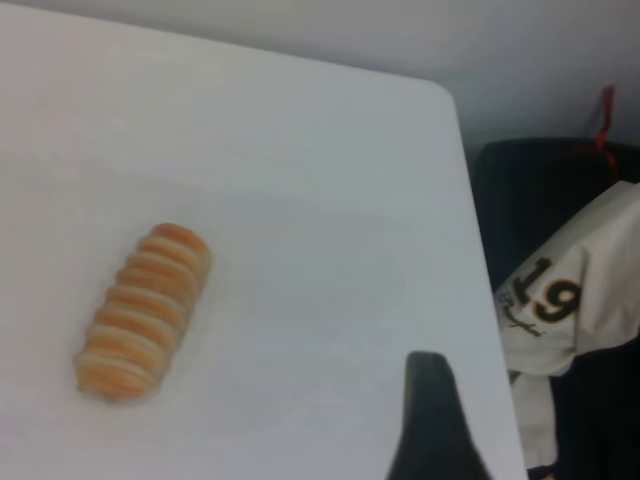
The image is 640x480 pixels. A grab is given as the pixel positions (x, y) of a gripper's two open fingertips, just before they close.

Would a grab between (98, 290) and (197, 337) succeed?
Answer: Yes

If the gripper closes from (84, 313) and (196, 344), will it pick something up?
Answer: Yes

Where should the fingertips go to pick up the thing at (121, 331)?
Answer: [[94, 296], [200, 331]]

